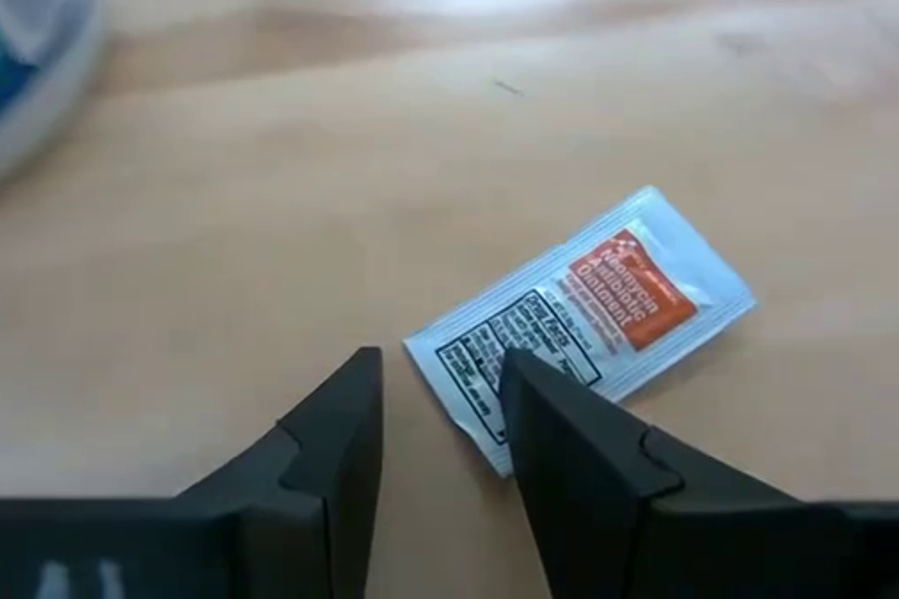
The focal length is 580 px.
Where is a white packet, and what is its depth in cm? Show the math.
Location: (628, 295)
Edge pixels: (448, 413), (704, 242)
Size in the image = √((704 − 448)² + (413 − 242)²) = 308 px
True size ≈ 5.8 cm
Distance = focal length × true size ÷ size in the image = 580 × 5.8 ÷ 308 = 10.9 cm
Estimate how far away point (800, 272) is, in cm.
10.6
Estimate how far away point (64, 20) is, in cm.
12.7
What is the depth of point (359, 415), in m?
0.08
